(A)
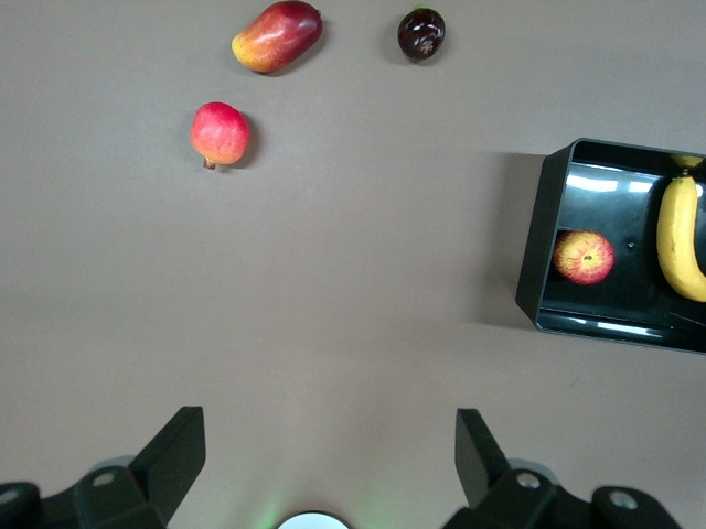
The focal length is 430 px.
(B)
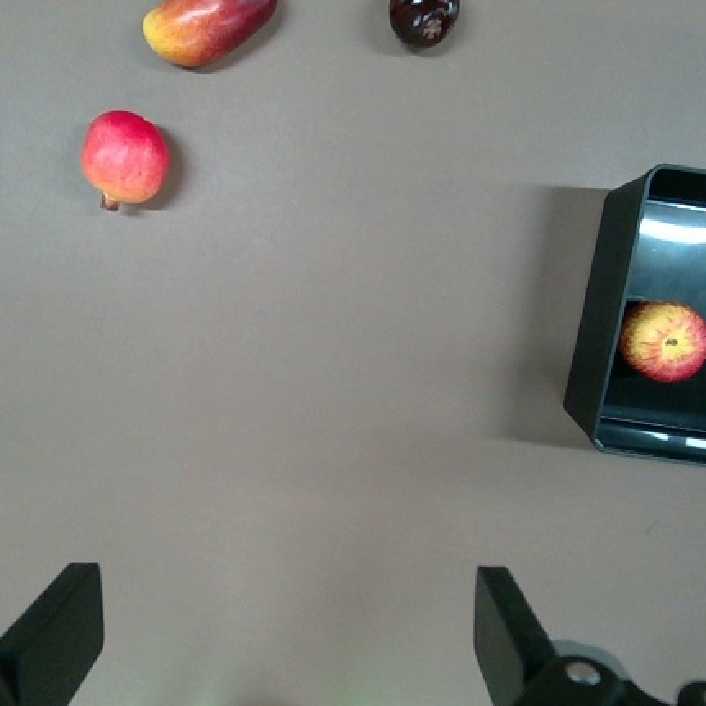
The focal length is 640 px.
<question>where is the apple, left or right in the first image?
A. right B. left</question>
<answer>A</answer>
